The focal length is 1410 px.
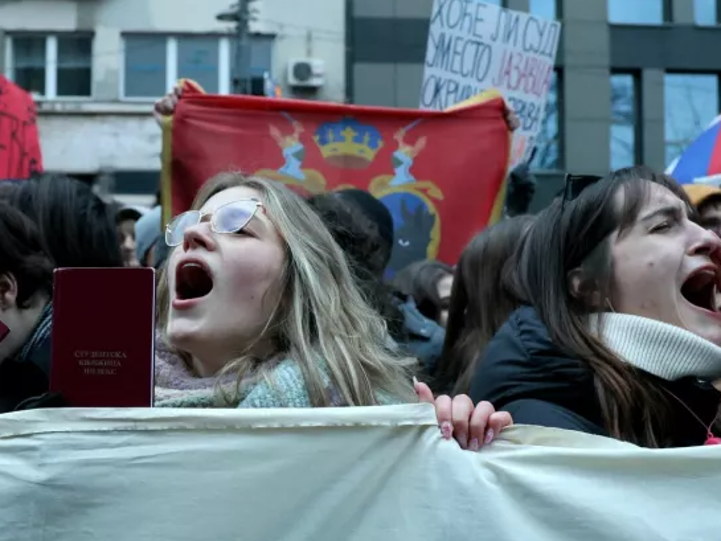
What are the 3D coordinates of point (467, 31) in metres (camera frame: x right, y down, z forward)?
(0.57, -1.27, 7.55)

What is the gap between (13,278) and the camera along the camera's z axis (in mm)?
3484

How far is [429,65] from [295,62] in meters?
13.5

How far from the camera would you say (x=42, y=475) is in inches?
79.6

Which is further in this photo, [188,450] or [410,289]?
[410,289]

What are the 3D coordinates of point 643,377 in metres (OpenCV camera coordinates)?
(0.52, 0.20, 2.60)

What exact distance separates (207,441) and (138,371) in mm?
166

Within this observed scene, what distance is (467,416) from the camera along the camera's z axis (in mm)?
2130

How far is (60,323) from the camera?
2.09 m

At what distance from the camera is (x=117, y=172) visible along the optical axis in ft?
67.6

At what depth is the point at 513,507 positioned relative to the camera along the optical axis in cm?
206

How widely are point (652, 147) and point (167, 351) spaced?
1976 cm

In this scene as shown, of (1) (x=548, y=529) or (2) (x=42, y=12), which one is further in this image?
(2) (x=42, y=12)

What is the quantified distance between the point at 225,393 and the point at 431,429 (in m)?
0.59

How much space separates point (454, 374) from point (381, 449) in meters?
1.70

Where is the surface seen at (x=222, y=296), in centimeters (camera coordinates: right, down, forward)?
(-26, 5, 269)

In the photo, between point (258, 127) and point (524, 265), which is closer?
point (524, 265)

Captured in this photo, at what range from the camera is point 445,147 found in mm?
5599

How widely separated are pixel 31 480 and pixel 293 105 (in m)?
3.50

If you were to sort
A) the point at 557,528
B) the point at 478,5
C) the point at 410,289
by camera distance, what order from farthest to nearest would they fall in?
the point at 478,5
the point at 410,289
the point at 557,528

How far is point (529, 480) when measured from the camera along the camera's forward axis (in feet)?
6.80

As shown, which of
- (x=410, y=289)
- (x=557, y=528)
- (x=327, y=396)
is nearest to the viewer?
(x=557, y=528)

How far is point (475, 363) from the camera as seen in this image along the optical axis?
3436 millimetres
